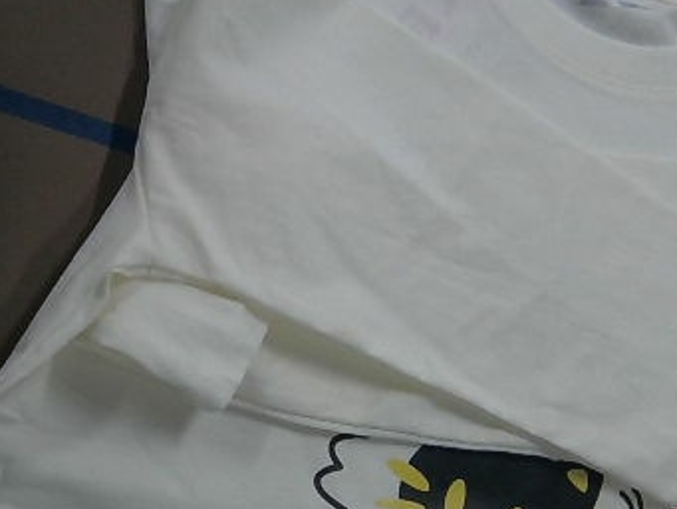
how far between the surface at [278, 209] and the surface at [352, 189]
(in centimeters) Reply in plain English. A straight line from the surface at [278, 209] to the surface at [352, 189] would be 3.5 cm long.
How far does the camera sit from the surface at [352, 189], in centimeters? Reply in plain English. Looking through the camera, the surface at [352, 189] is about 39.5 cm away.
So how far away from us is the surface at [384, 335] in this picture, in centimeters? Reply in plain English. The depth at the surface at [384, 335] is 38.8 cm.
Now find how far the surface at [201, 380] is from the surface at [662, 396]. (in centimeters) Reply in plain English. distance from the surface at [662, 396] to the surface at [201, 380] is roughly 21.9 cm
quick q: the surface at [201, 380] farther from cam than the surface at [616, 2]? no
